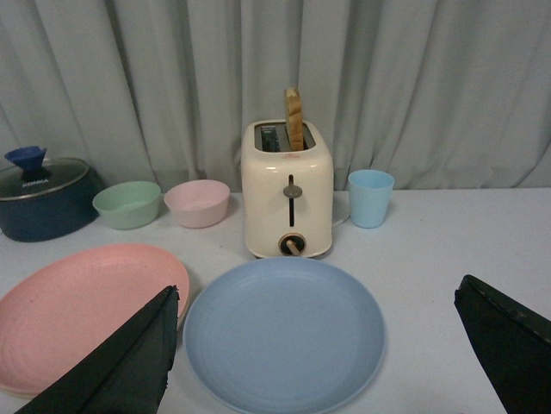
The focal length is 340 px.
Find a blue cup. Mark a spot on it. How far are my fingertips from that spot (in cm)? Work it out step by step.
Where the fingertips would meet: at (302, 288), depth ~ 10.0 cm
Blue cup: at (366, 215), depth ~ 58.8 cm
Ahead = object depth - fingertip depth = 58.8 - 10.0 = 48.8 cm
Right of the fingertips ~ 14.7 cm
Down from the fingertips ~ -1.6 cm
Straight-line distance = sqrt(ahead**2 + right**2 + down**2) = sqrt(48.8**2 + 14.7**2 + (-1.6)**2) = 51.0 cm
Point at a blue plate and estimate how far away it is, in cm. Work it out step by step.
Pixel: (284, 334)
Opposite edges: (183, 335), (384, 335)
Size in the image = 384 - 183 = 201 px
Physical size ~ 22.3 cm
Depth = focal length * physical size / size in the image = 340 * 22.3 / 201 = 37.7 cm
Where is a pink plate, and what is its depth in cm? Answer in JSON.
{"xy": [71, 304], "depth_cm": 45.0}
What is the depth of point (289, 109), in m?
0.488
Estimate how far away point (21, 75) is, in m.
0.588
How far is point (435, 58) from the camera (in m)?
0.567
